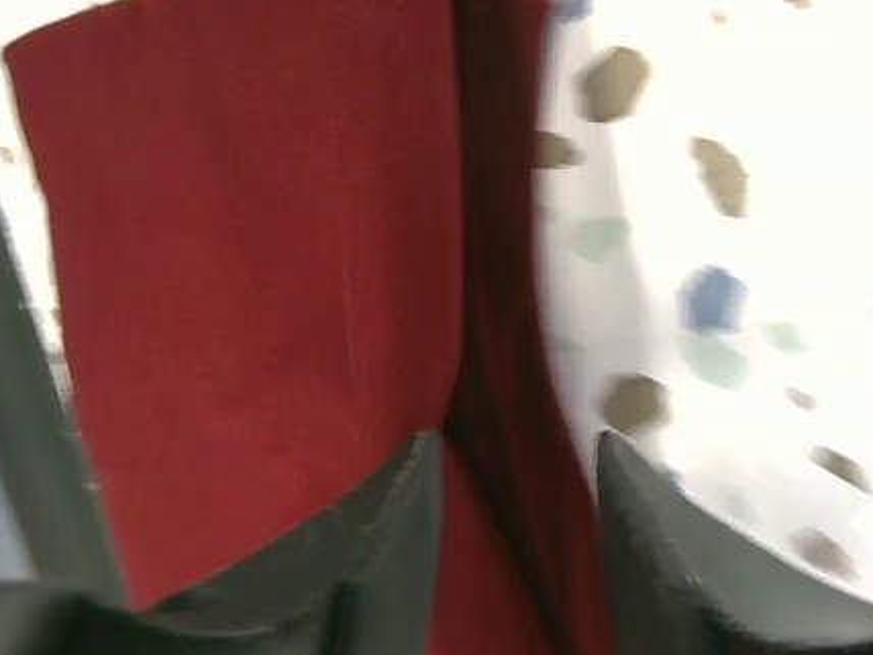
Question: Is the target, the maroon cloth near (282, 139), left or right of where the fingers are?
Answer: Left.

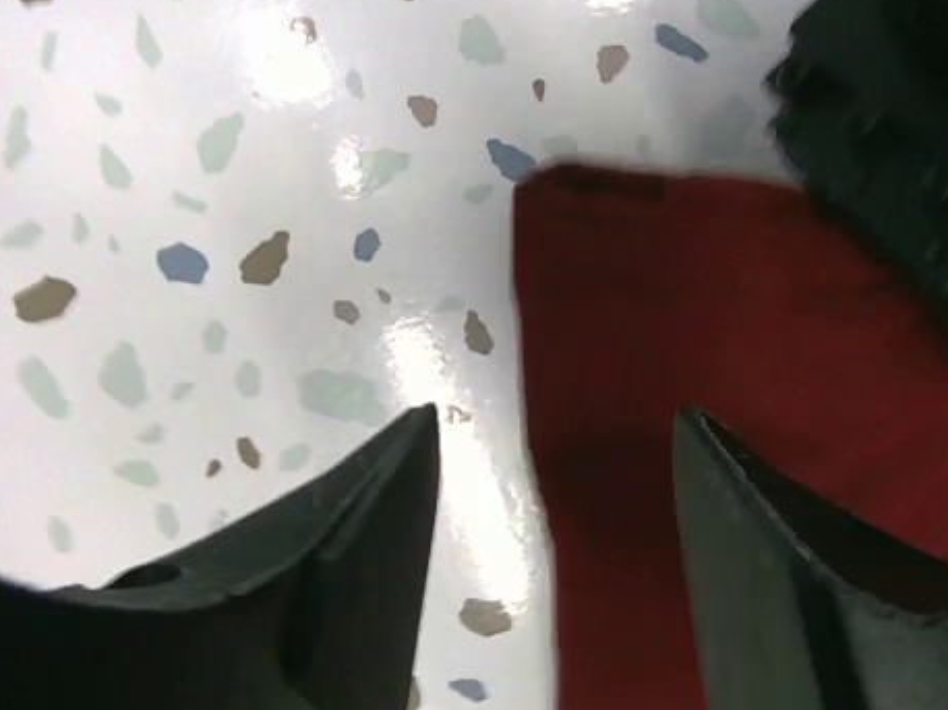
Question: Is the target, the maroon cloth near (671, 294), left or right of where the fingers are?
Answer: Right.

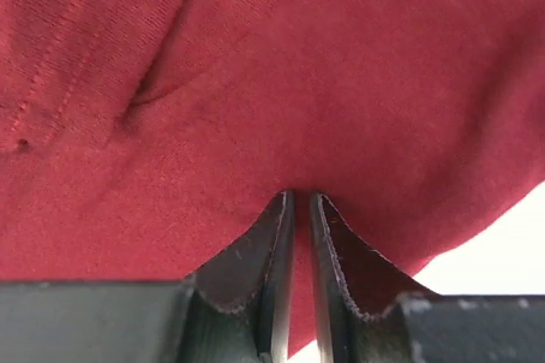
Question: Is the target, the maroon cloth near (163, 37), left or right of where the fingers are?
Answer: Left.

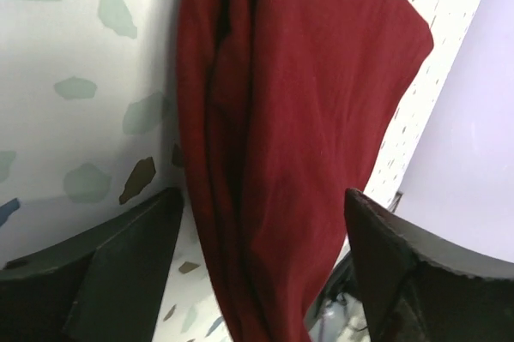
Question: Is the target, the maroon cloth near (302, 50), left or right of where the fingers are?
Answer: Right.

